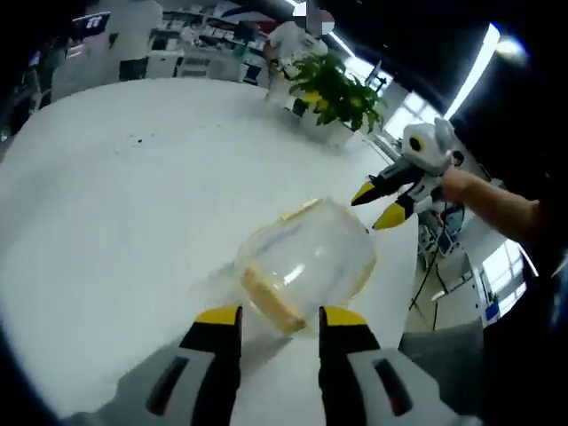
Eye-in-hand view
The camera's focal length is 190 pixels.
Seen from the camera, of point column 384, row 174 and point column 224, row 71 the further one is point column 224, row 71.
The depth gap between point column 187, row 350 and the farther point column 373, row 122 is 501 millimetres.
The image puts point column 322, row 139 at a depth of 612 millimetres.
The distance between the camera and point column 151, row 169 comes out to 232 millimetres.
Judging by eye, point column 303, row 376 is 154 millimetres from the camera.
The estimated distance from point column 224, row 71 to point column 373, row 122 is 2336 millimetres.
